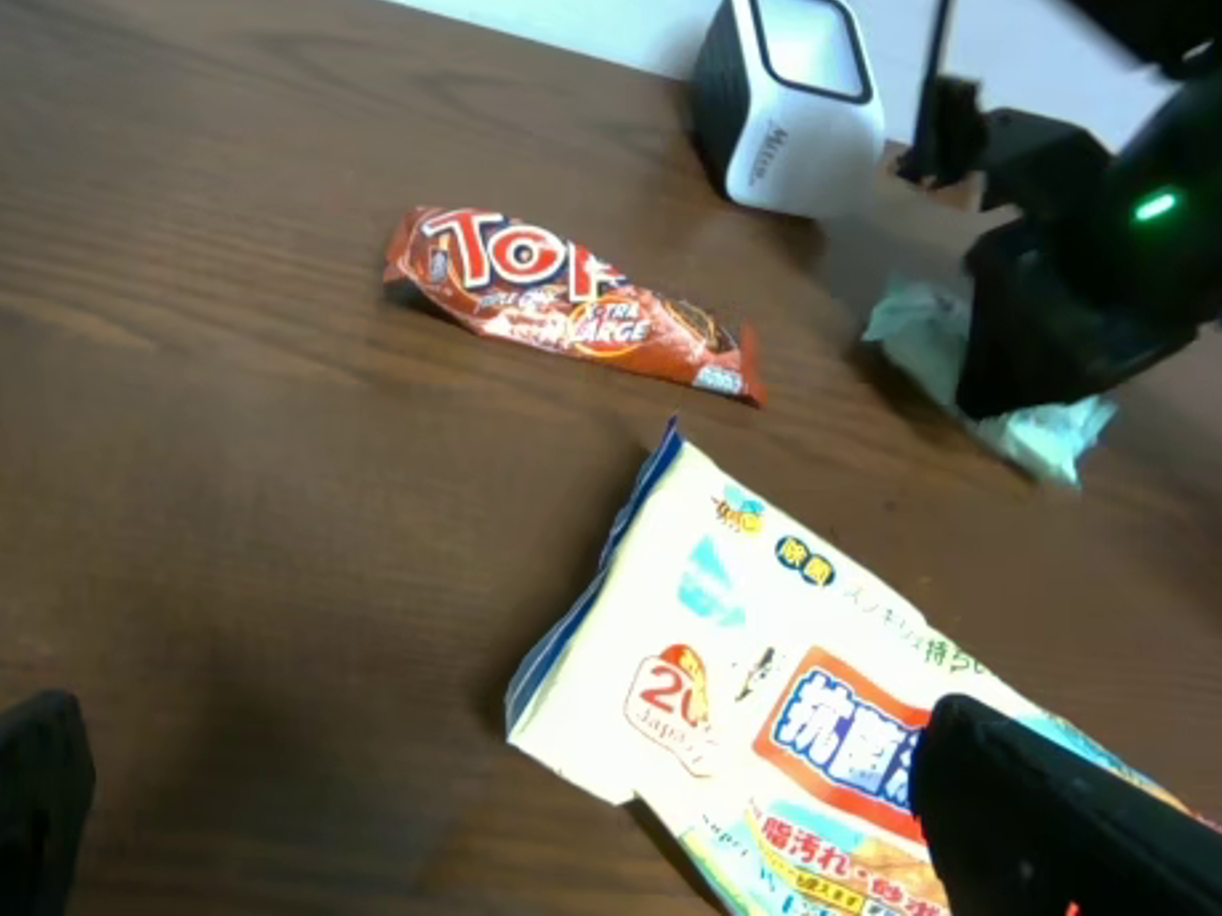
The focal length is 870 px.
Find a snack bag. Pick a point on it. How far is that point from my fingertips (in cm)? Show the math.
Where the fingertips would meet: pixel (485, 744), depth ≈ 9.5 cm
Snack bag: pixel (509, 278), depth ≈ 33.7 cm
Ahead = object depth − fingertip depth = 33.7 − 9.5 = 24.2 cm
Right of the fingertips ≈ 0.7 cm
Down from the fingertips ≈ -9.6 cm
Straight-line distance = √(ahead² + right² + down²) = √(24.2² + 0.7² + (-9.6)²) = 26.0 cm
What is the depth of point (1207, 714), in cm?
32.7
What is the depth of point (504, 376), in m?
0.34
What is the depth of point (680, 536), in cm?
24.0
